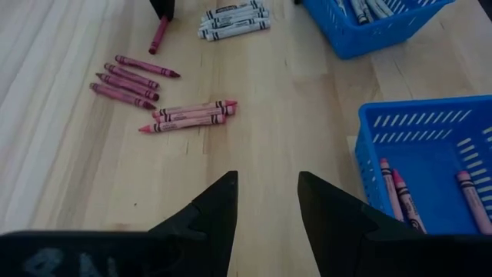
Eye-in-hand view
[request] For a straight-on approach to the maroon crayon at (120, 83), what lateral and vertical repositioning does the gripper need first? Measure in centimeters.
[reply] 15.9 centimeters to the left, 2.0 centimeters up
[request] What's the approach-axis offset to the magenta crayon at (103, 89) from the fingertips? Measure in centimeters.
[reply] 19.6 centimeters
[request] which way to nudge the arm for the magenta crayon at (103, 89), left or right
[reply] Left
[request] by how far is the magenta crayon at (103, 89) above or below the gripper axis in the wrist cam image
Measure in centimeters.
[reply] 1.3 centimeters up
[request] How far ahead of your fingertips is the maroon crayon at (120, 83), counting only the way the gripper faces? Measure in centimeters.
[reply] 19.8 centimeters
